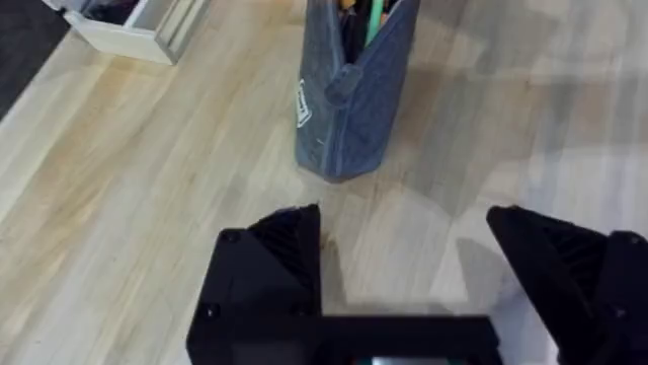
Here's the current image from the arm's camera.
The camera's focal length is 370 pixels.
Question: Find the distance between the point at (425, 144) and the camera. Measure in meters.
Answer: 0.33 meters

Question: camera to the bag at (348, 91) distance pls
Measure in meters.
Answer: 0.26 meters

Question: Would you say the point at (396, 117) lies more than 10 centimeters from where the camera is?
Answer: Yes

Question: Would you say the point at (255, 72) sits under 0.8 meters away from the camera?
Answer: Yes

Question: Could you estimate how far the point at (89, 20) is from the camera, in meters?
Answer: 0.39 meters

